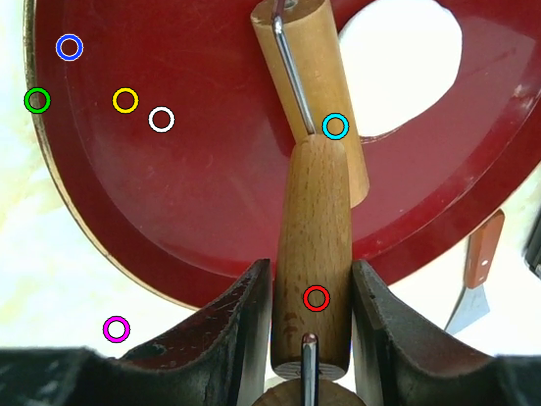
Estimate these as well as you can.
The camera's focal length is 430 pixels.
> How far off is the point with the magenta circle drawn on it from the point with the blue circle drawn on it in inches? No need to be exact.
6 inches
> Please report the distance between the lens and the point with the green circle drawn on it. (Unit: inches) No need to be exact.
6 inches
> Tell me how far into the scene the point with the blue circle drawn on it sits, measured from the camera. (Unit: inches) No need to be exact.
6 inches
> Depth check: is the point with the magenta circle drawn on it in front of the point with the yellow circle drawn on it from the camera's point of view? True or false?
false
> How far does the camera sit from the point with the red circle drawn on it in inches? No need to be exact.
5 inches
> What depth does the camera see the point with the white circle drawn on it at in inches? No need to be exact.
7 inches
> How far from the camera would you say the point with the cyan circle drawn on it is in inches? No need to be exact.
7 inches
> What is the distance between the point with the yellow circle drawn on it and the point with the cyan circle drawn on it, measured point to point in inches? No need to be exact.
3 inches
